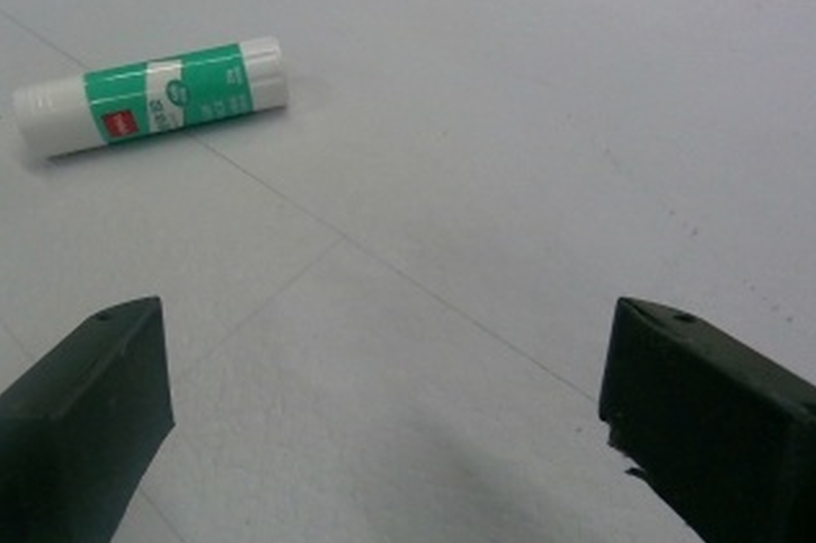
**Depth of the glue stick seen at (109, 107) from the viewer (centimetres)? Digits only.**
19.8

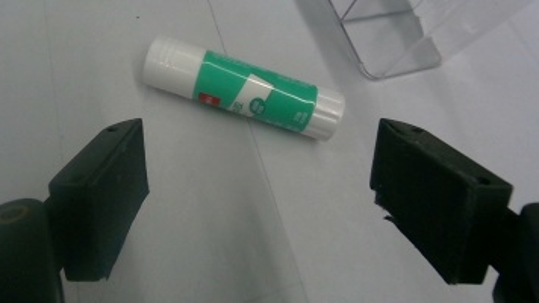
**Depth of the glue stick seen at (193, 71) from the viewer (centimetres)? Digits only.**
15.3

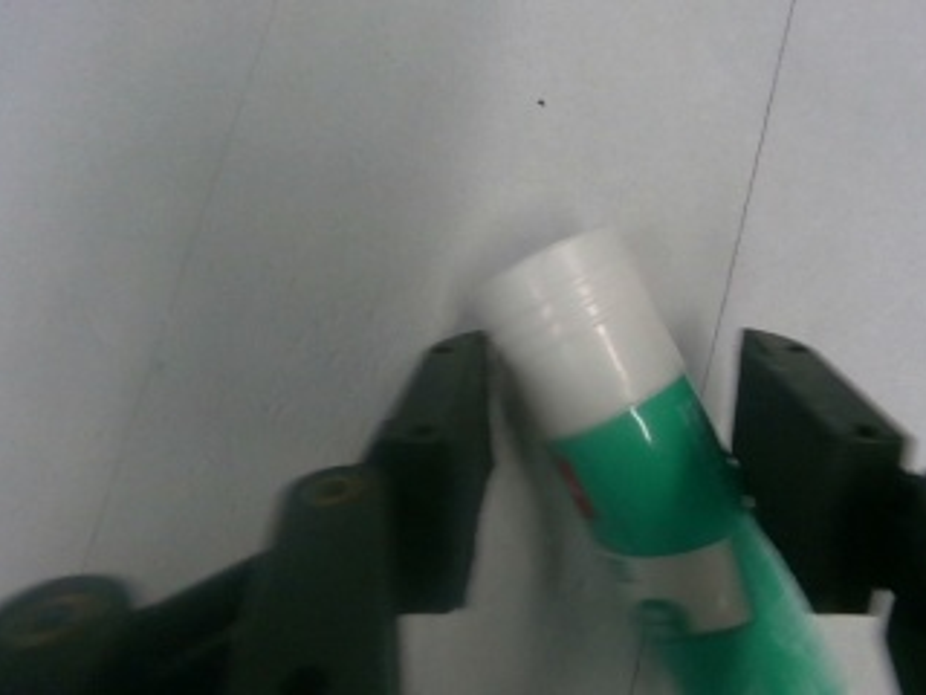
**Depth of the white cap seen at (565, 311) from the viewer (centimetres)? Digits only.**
8.8

